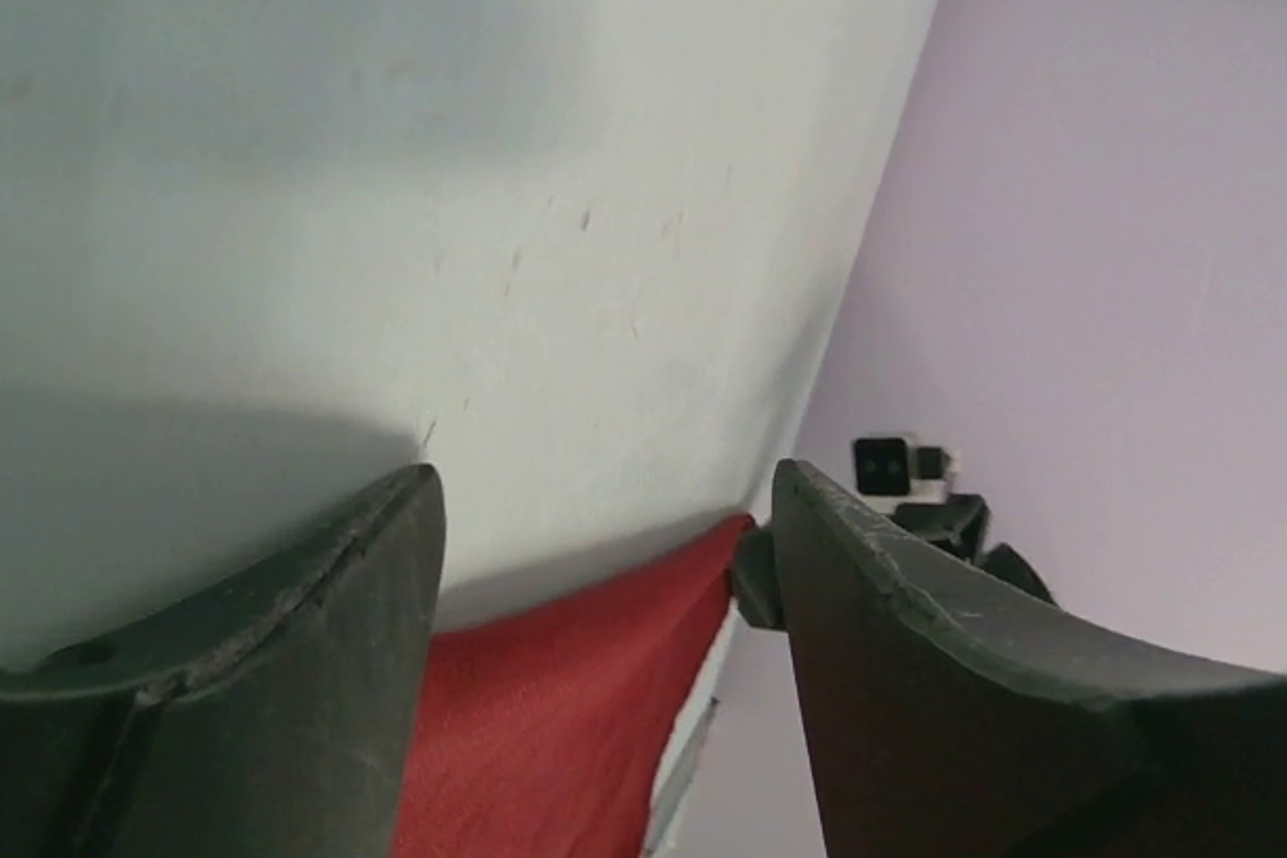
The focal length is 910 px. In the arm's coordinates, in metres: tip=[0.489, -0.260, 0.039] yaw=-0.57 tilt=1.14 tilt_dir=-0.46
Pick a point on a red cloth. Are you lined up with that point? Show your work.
Red cloth: pixel (554, 690)
Going straight down, the gripper lands at: (467, 429)
Gap right in the image ≈ 0.012 m
Gap up in the image ≈ -0.115 m
Image right, in the arm's axes = (cos(yaw), sin(yaw)) = (cos(-0.57), sin(-0.57)) = (0.842, -0.540)
Image up, in the arm's axes = (-sin(yaw), cos(yaw)) = (0.540, 0.842)
Move = gap right × image right + gap up × image up = 0.012 × (0.842, -0.540) + (-0.115) × (0.540, 0.842) = (-0.052, -0.103) m
New position = tip + move = (0.489, -0.260) + (-0.052, -0.103) = (0.437, -0.363) m
Distance to move = √((-0.052)² + (-0.103)²) = 0.115 m
Lined up (within 0.02 m)? 0.115 ≥ 0.02, so no
